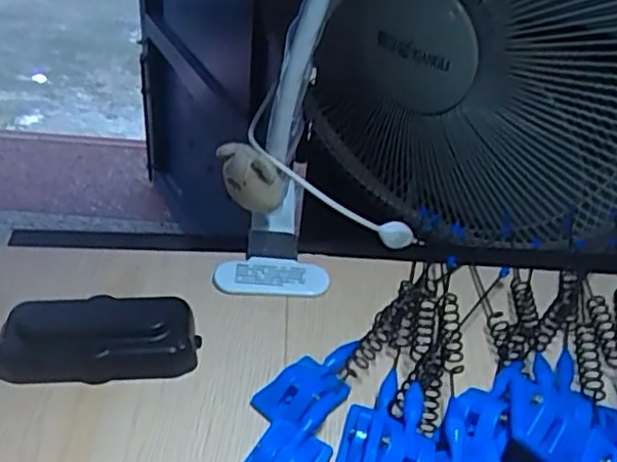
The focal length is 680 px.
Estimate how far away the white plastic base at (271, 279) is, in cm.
44.5
